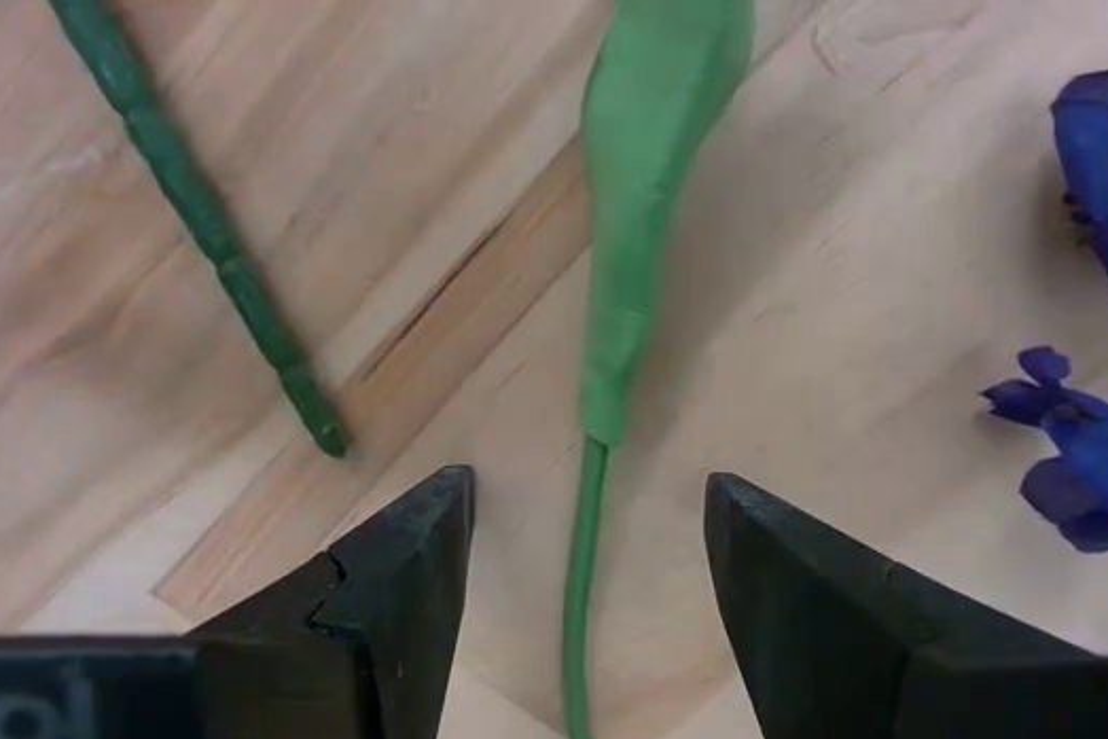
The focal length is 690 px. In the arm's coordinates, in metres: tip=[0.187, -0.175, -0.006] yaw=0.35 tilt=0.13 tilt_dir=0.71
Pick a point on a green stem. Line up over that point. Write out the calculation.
Green stem: pixel (594, 447)
Going straight down, the gripper lands at: (595, 501)
Gap right in the image ≈ 0.000 m
Gap up in the image ≈ 0.009 m
Image right, in the arm's axes = (cos(yaw), sin(yaw)) = (cos(0.35), sin(0.35)) = (0.939, 0.343)
Image up, in the arm's axes = (-sin(yaw), cos(yaw)) = (-0.343, 0.939)
Move = gap right * image right + gap up * image up = 0.000 * (0.939, 0.343) + 0.009 * (-0.343, 0.939) = (-0.003, 0.008) m
Goal = tip + move = (0.187, -0.175) + (-0.003, 0.008) = (0.184, -0.167) m
Length of the move = sqrt((-0.003)^2 + 0.008^2) = 0.009 m
Lined up before the move (within 0.02 m)? 0.009 < 0.02, so yes
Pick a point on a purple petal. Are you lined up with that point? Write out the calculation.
Purple petal: pixel (1045, 363)
Going straight down, the gripper lands at: (595, 501)
Gap right in the image ≈ 0.062 m
Gap up in the image ≈ 0.024 m
Image right, in the arm's axes = (cos(yaw), sin(yaw)) = (cos(0.35), sin(0.35)) = (0.939, 0.343)
Image up, in the arm's axes = (-sin(yaw), cos(yaw)) = (-0.343, 0.939)
Move = gap right * image right + gap up * image up = 0.062 * (0.939, 0.343) + 0.024 * (-0.343, 0.939) = (0.050, 0.044) m
Goal = tip + move = (0.187, -0.175) + (0.050, 0.044) = (0.237, -0.131) m
Length of the move = sqrt(0.050^2 + 0.044^2) = 0.067 m
Lined up (within 0.02 m)? 0.067 >= 0.02, so no
